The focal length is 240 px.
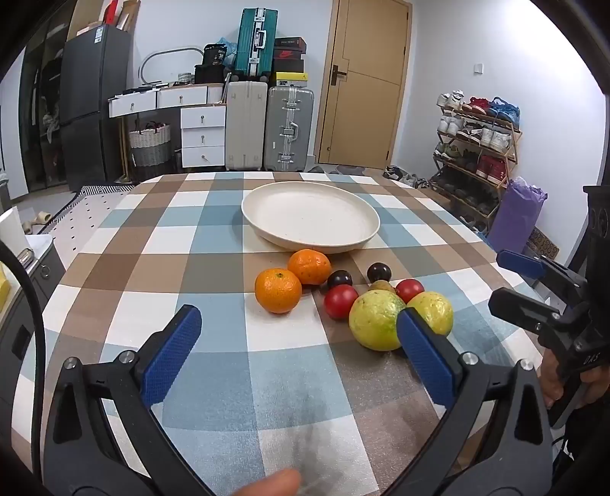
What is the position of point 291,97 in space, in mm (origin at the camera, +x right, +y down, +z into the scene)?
(-54, -1146, 1640)

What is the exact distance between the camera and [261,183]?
53.4 cm

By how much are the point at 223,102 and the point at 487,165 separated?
2.163 m

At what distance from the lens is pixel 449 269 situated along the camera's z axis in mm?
329

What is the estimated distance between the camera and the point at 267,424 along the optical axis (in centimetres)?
13.7

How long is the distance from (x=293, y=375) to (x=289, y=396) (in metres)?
0.021

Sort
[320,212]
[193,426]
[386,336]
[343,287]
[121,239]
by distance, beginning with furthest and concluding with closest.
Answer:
[320,212] → [121,239] → [343,287] → [386,336] → [193,426]

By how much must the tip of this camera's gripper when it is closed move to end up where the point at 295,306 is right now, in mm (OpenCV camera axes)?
(-3, 38, 116)

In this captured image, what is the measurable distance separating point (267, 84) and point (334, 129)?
1044mm

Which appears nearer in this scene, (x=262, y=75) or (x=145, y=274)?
(x=145, y=274)

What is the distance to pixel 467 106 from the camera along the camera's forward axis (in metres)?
1.265

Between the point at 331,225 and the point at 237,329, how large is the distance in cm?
24.4

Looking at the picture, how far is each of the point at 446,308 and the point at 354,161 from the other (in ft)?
8.978

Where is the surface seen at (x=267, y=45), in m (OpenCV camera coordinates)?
(-0.250, -1.562, 1.397)

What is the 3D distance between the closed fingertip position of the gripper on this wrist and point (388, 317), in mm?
97

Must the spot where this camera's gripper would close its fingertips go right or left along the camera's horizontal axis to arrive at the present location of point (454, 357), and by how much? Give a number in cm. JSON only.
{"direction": "right", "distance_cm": 5.3}

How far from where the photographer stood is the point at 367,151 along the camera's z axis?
2616mm

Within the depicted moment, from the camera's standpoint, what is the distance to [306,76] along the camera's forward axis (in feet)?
5.474

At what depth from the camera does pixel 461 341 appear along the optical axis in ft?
0.688

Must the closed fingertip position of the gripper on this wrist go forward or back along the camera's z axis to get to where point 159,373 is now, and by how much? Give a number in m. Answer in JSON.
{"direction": "back", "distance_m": 0.070}

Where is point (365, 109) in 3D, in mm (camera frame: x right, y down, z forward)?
(767, -1482, 2306)

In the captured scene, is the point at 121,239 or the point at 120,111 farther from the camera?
the point at 120,111

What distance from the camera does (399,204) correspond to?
0.529 m

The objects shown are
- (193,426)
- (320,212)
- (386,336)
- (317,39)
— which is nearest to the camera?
(193,426)

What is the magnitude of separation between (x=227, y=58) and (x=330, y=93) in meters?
1.153

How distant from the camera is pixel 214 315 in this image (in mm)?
221
